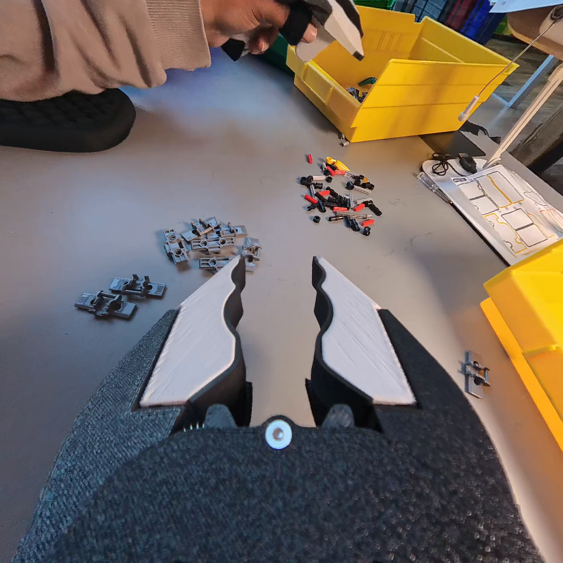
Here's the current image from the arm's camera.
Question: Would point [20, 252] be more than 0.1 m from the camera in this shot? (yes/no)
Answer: Yes.

